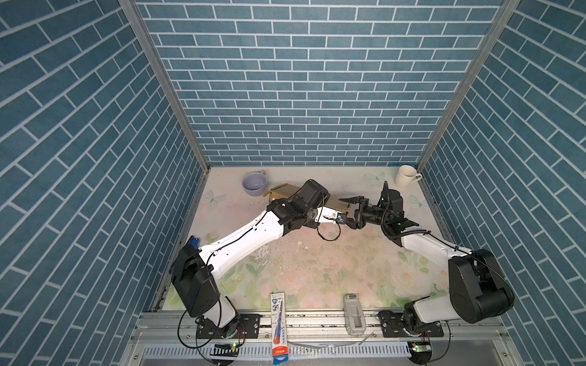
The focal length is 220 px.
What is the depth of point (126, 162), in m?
0.71
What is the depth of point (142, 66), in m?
0.80
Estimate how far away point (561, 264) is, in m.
0.58
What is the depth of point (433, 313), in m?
0.58
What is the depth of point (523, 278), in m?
0.68
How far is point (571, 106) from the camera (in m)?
0.56
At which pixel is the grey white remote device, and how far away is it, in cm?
(355, 323), 71.9 cm
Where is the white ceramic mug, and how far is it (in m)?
(406, 175), 1.092 m
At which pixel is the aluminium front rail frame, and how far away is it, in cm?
(317, 338), 73.6 cm
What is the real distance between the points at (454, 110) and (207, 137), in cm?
117.0
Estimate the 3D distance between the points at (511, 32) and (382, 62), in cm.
39.8
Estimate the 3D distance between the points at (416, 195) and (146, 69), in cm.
126.5
